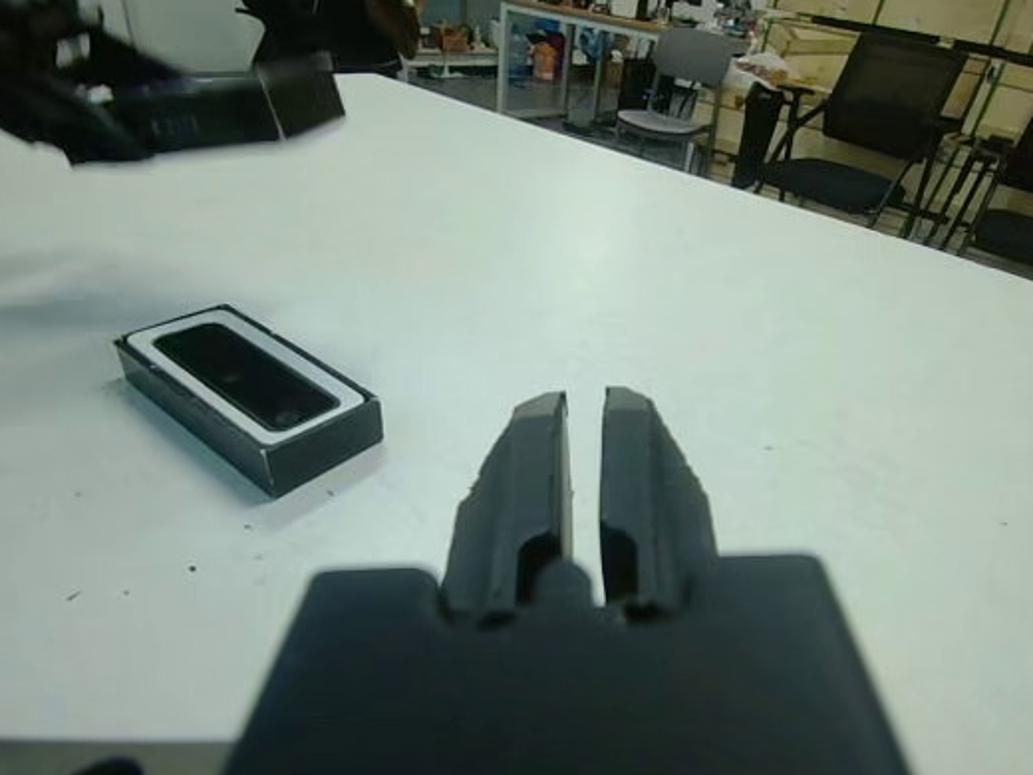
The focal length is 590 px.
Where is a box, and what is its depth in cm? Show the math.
Location: (255, 396)
Opposite edges: (206, 442), (287, 341)
Span in pixels = sqrt((287 - 206)^2 + (442 - 341)^2) = 129 px
True span ≈ 5.2 cm
Depth = focal length * true span / span in pixels = 590 * 5.2 / 129 = 23.8 cm
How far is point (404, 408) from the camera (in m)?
0.261
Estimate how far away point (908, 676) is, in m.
0.185
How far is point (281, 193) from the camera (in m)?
0.452
